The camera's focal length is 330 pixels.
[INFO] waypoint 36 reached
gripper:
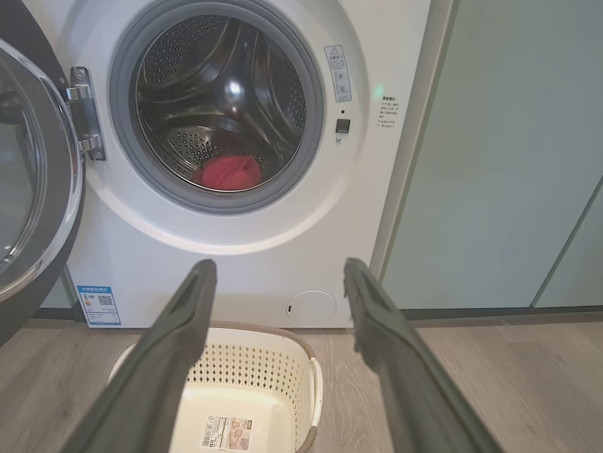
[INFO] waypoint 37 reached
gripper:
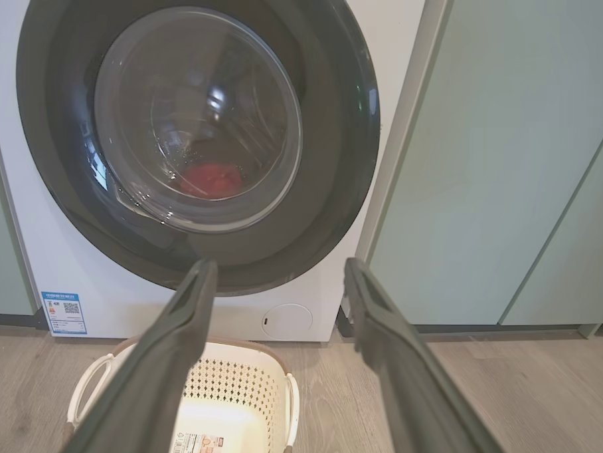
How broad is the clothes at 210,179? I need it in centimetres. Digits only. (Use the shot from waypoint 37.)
6.0
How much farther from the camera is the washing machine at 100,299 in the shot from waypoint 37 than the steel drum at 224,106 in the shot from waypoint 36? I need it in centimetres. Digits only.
11.3
